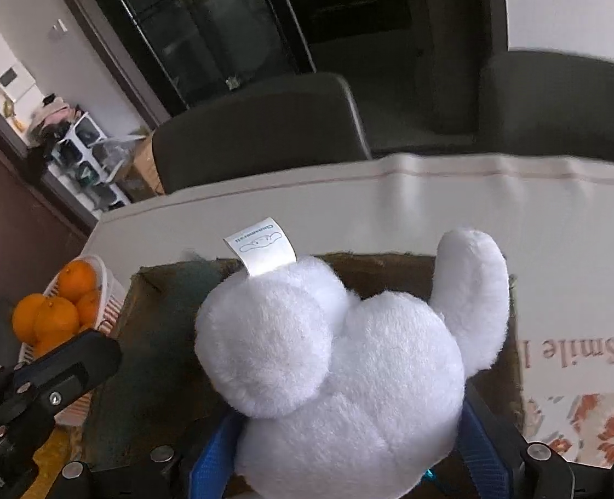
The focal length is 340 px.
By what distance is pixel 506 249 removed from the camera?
29.6cm

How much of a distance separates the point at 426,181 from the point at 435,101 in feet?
4.029

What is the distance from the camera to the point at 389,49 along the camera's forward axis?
7.500 ft

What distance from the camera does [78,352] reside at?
109 millimetres

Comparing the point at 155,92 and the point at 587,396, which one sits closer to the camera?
the point at 587,396

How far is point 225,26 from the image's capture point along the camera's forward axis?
1.140 m

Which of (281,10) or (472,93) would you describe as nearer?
(281,10)

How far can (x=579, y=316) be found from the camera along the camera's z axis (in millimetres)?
228

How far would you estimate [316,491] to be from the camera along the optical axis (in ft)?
0.240

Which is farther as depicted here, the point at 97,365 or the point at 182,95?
the point at 182,95

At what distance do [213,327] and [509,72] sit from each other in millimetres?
466

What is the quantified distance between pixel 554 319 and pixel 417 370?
0.249 metres

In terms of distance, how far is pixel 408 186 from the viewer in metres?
0.387

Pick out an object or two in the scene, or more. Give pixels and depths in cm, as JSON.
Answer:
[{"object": "white plush toy", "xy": [343, 401], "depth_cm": 7.6}]

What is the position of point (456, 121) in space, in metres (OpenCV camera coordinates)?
(0.683, -0.632, 1.414)

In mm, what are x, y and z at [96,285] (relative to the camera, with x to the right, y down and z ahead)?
(-329, 43, 448)

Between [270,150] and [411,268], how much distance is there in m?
0.384

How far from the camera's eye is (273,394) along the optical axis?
76 millimetres
